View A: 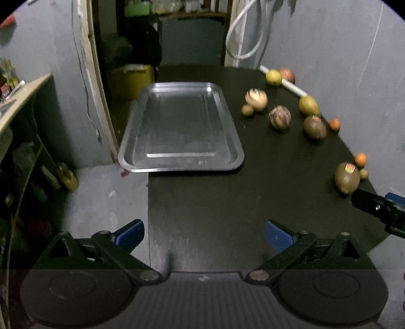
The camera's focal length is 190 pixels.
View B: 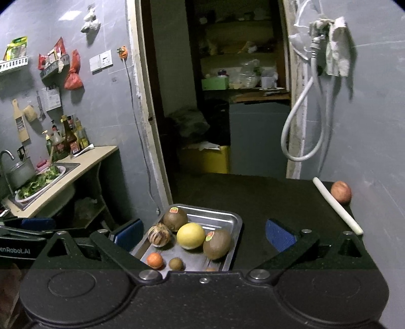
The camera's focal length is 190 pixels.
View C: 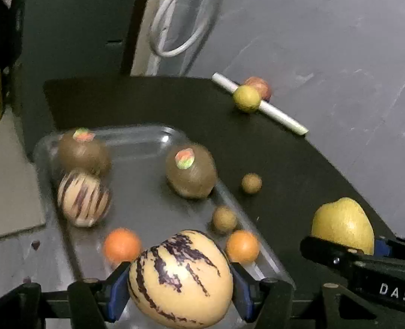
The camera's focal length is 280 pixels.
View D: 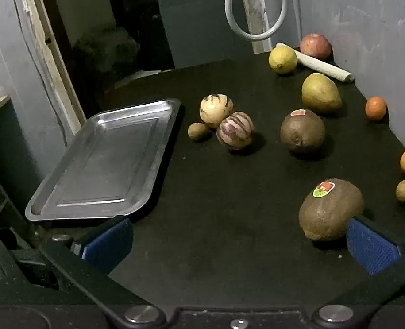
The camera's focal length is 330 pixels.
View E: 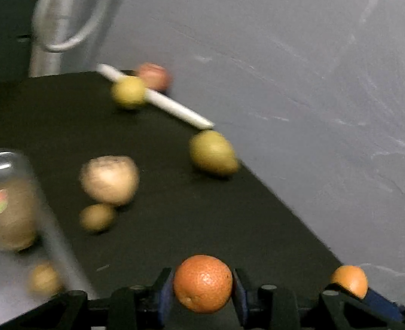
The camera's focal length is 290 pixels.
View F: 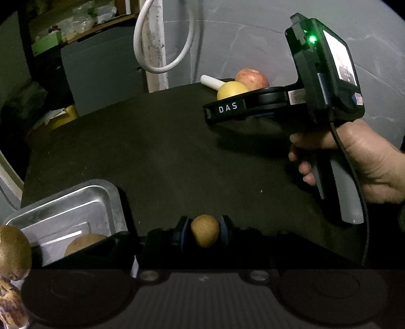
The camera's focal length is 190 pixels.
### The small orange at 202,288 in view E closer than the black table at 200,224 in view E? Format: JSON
{"value": true}

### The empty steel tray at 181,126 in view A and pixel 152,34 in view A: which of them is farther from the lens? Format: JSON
{"value": "pixel 152,34 in view A"}

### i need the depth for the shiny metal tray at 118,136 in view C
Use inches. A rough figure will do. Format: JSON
{"value_in": 14}

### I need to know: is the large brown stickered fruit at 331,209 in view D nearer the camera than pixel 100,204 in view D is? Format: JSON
{"value": true}

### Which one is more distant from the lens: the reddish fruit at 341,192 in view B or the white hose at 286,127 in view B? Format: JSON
{"value": "white hose"}

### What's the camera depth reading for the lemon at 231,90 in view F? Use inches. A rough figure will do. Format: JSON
{"value_in": 10}

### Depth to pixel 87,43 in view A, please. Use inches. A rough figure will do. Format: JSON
{"value_in": 23}

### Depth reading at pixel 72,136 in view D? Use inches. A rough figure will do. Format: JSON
{"value_in": 48}

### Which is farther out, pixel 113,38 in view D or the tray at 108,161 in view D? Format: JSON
{"value": "pixel 113,38 in view D"}

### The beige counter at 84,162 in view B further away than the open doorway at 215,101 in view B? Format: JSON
{"value": false}

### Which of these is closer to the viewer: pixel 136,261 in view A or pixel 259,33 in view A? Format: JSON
{"value": "pixel 136,261 in view A"}

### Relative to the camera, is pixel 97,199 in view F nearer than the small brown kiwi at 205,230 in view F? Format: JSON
{"value": false}

